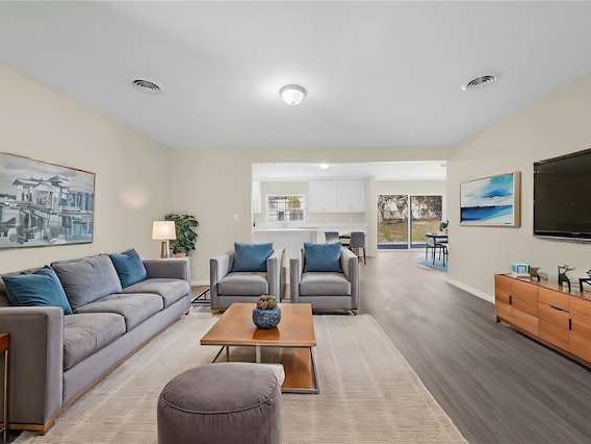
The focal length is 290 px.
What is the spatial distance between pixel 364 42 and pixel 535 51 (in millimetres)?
1438

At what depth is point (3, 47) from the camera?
7.79ft

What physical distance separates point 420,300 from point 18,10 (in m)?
4.97

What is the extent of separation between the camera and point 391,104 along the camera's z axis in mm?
3450

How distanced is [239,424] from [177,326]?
237cm

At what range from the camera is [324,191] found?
30.3ft

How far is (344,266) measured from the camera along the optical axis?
384 centimetres

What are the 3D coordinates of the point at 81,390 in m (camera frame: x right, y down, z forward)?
(-1.38, 1.09, 1.95)

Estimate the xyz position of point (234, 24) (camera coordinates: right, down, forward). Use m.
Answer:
(-0.43, -1.42, 2.12)

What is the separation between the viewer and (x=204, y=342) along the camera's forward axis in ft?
6.76

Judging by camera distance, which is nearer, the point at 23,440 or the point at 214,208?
the point at 23,440

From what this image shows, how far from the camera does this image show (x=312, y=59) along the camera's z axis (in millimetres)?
2529

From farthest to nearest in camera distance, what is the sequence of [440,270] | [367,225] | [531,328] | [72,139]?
[367,225] → [440,270] → [72,139] → [531,328]

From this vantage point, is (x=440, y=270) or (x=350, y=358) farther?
(x=440, y=270)

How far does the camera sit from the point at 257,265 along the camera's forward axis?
13.3 ft

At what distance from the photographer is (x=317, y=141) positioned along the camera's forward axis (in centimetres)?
488

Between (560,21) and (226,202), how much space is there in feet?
15.5

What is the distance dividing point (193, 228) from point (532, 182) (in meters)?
5.09

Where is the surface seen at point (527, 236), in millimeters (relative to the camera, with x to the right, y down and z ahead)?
(2771, 168, 3349)

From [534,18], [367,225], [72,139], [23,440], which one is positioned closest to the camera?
[23,440]

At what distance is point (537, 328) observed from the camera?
8.62 ft

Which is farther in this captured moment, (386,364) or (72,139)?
(72,139)

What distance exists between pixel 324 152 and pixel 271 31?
10.4 feet
